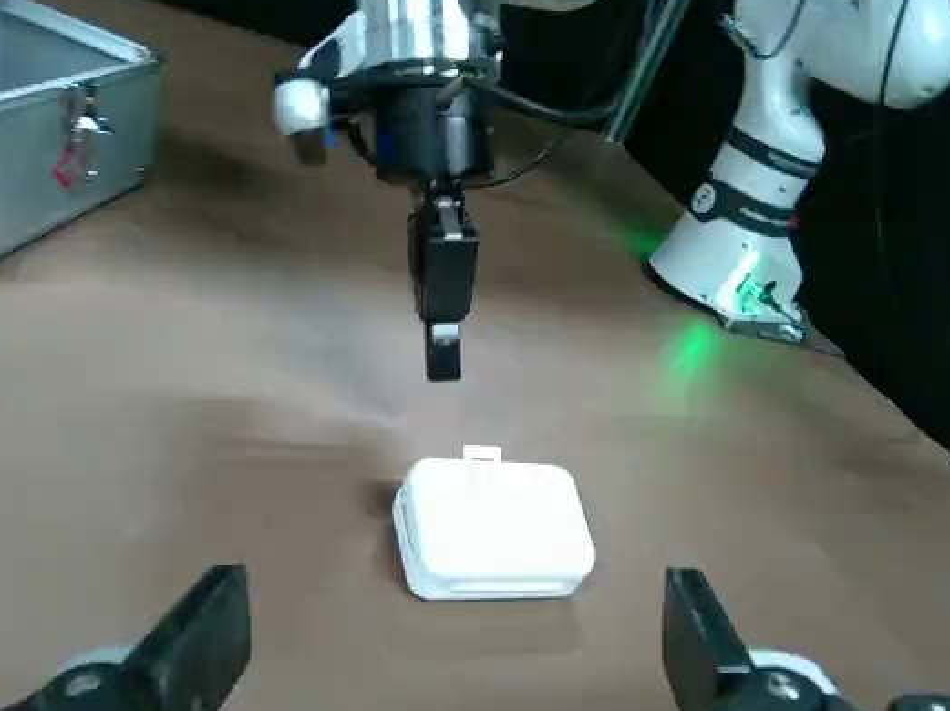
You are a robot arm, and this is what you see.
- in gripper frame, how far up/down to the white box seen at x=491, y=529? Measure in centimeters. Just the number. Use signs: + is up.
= -7.9
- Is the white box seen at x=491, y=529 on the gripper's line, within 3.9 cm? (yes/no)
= No.
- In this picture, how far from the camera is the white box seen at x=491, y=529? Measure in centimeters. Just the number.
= 39.2
